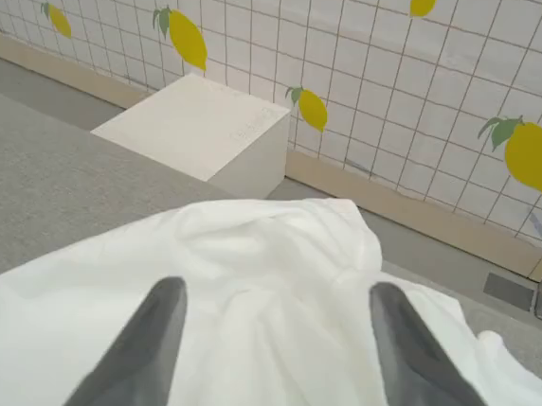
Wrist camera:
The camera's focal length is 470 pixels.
### Looking at this photo, is point <47, 25> farther from the camera than point <305, 42>? (Y/N)
Y

### Between point <123, 271> and point <31, 230>, which is at greater depth?
point <31, 230>

### depth check: point <504, 91> vs point <108, 273>, which is farther
point <504, 91>

